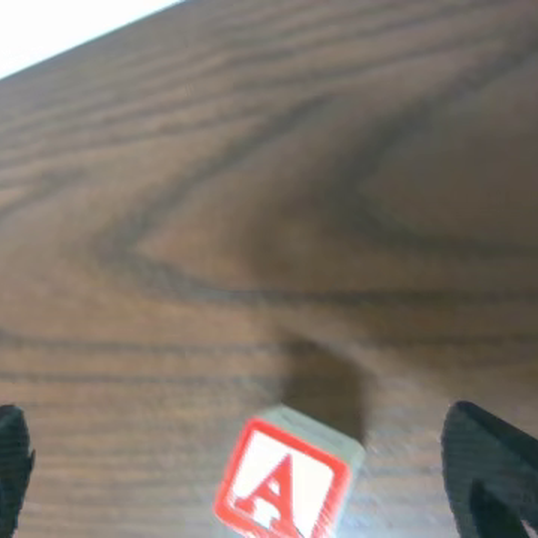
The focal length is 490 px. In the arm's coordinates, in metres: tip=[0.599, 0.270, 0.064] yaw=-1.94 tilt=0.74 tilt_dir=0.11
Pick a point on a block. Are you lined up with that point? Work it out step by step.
Block: at (295, 464)
Spot straight below the gripper: (288, 423)
Error right in the picture: about 0.003 m
Error up in the picture: about -0.010 m
Picture right, in the arm's axes = (cos(yaw), sin(yaw)) = (cos(-1.94), sin(-1.94)) = (-0.361, -0.933)
Picture up, in the arm's axes = (-sin(yaw), cos(yaw)) = (0.933, -0.361)
Move = error right * picture right + error up * picture up = 0.003 * (-0.361, -0.933) + (-0.010) * (0.933, -0.361) = (-0.010, 0.001) m
Target = tip + move = (0.599, 0.270) + (-0.010, 0.001) = (0.589, 0.271) m
Distance to move = sqrt((-0.010)^2 + 0.001^2) = 0.010 m
Lined up (within 0.02 m)? 0.010 < 0.02, so yes
